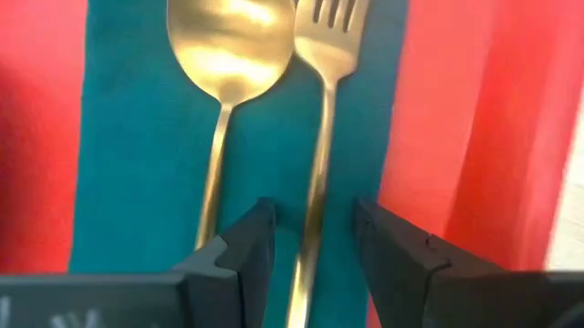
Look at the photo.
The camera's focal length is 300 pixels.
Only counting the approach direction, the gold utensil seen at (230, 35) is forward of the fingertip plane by 2.8 centimeters.
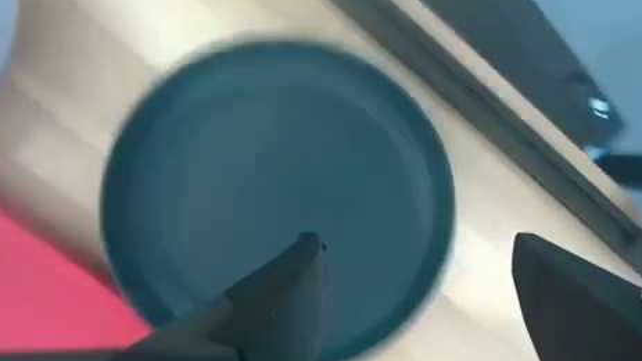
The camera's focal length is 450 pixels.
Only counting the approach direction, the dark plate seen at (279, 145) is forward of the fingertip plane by 16.9 centimeters.
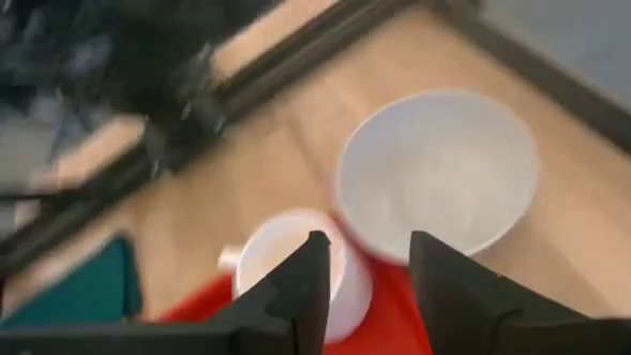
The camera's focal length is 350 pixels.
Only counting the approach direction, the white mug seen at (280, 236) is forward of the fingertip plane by 13.8 centimeters.
